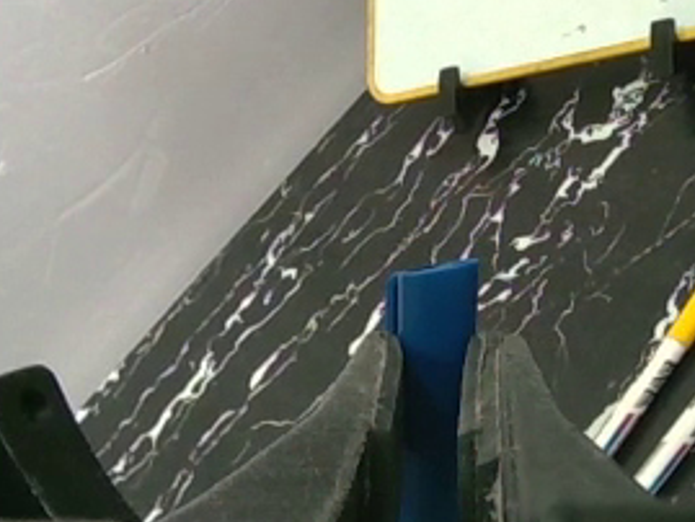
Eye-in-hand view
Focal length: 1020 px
What's the range from the camera to point (484, 430)? Roughly 4.0 inches.
Pick the farther one: point (143, 270) or point (644, 440). Point (143, 270).
How far does the camera sit from point (321, 205)? Roughly 27.2 inches.
Quick sanity check: point (399, 58) more than 50 inches out from the camera? Yes or no? No.
If you measured from the camera, would point (290, 440) or point (618, 311) be closer? Point (290, 440).
